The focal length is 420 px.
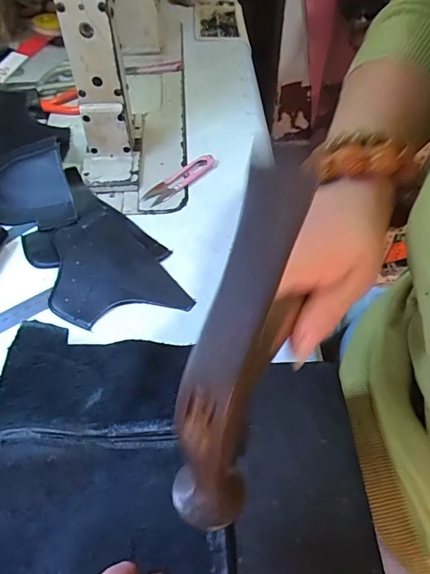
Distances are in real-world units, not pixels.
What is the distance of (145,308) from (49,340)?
8.8 centimetres

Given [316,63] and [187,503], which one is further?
[316,63]

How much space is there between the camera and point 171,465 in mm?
259

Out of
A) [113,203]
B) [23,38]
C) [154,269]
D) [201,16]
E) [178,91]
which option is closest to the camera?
[154,269]

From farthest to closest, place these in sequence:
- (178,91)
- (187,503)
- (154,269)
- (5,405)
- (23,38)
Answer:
(23,38) > (178,91) > (154,269) > (5,405) > (187,503)

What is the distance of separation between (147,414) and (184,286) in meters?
0.14

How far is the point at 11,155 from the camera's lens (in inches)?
18.36

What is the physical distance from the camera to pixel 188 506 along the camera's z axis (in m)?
0.18

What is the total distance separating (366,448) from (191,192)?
30.9cm

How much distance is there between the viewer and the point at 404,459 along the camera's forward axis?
0.30 meters

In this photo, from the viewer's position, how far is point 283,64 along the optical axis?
135.8 cm

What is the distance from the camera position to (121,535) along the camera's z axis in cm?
23.7

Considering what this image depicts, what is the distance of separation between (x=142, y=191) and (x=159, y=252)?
0.09m

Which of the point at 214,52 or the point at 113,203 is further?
the point at 214,52

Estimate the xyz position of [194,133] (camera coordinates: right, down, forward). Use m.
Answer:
(-0.026, -0.196, 0.541)

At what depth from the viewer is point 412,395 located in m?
0.28

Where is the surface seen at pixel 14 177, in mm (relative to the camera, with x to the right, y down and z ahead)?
(-216, -118, 460)

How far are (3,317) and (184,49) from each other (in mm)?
523

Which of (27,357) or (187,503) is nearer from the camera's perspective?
(187,503)

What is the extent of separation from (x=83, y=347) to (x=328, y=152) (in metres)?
0.22

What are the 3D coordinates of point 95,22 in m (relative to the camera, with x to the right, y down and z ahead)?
(-0.109, -0.242, 0.389)

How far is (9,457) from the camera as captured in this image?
9.77 inches

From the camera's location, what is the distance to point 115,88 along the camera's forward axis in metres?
0.44
